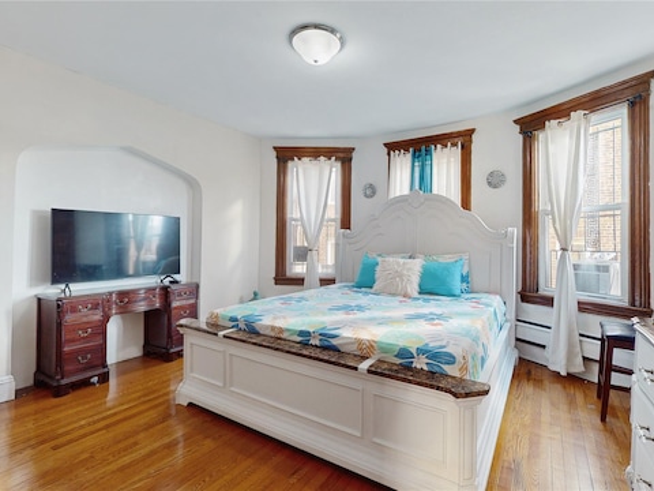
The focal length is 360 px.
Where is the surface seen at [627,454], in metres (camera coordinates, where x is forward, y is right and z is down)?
(1.92, 1.68, 1.17)

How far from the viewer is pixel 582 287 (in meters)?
3.17

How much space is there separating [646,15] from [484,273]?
2281mm

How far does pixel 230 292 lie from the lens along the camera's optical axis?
4712 millimetres

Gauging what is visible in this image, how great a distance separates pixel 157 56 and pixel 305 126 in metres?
1.90

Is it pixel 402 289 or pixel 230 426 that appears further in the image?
pixel 402 289

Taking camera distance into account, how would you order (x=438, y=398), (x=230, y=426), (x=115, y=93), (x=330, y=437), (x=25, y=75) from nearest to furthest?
(x=438, y=398)
(x=330, y=437)
(x=230, y=426)
(x=25, y=75)
(x=115, y=93)

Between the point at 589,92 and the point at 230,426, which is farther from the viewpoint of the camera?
the point at 589,92

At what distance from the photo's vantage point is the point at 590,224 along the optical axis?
3103mm

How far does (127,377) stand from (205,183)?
7.10 ft

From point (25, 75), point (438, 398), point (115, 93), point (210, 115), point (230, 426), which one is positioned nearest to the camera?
point (438, 398)

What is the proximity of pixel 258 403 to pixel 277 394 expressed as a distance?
0.58 feet

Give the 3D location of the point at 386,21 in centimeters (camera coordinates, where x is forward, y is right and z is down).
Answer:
(227, 38, -142)

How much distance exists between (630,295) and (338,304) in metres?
2.38

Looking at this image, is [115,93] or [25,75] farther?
[115,93]

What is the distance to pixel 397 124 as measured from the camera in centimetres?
427

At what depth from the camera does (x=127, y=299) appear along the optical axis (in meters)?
3.45

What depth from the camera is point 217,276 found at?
4511 millimetres

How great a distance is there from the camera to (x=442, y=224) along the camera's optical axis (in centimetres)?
387

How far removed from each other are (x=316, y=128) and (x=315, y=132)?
0.56ft

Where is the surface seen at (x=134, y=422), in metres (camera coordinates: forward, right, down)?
(2.48, -1.26, 1.17)

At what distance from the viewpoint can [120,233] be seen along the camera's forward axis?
11.7ft

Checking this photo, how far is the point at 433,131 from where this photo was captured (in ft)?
14.1
